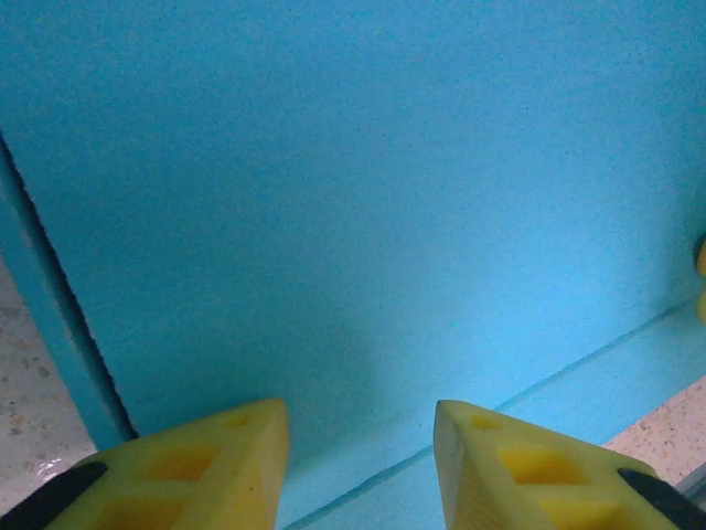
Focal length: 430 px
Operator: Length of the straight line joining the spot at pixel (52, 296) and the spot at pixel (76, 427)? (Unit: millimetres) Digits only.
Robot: 46
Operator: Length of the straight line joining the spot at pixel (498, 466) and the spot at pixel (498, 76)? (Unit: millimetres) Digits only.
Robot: 87
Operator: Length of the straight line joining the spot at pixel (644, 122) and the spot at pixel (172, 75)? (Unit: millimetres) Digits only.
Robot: 133
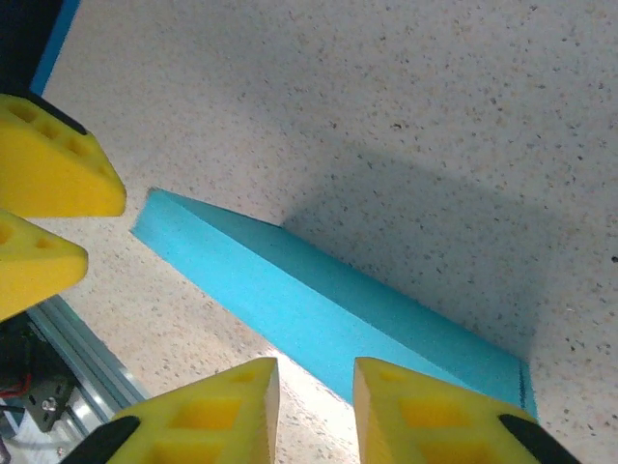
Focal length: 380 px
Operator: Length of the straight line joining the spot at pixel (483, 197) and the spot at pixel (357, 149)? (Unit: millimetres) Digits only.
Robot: 100
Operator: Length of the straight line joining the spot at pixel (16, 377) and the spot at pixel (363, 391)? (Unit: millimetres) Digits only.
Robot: 507
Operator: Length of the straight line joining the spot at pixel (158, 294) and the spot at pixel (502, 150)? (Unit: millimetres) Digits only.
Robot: 325
